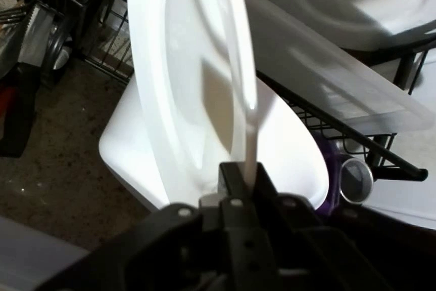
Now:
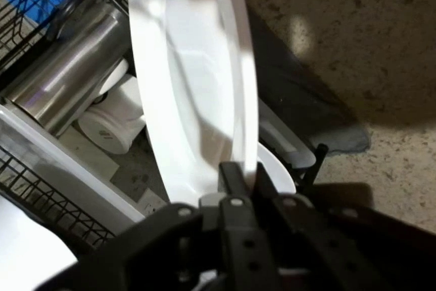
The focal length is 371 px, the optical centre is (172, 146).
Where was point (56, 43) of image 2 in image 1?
out of view
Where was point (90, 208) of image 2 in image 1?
hidden
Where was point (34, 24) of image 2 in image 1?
out of view
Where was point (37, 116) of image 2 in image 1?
out of view
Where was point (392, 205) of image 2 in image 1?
out of view
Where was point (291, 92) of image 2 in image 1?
out of view
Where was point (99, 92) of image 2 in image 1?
out of view
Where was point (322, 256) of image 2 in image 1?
on the gripper
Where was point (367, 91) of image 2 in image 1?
out of view
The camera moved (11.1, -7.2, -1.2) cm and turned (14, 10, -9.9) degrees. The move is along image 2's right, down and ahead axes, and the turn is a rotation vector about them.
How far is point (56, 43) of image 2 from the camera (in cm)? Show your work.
In image 1: out of view, so can't triangulate
Depth ≈ 46.4 cm
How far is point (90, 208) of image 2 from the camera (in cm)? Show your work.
In image 1: hidden, so can't triangulate
Depth ≈ 43.6 cm
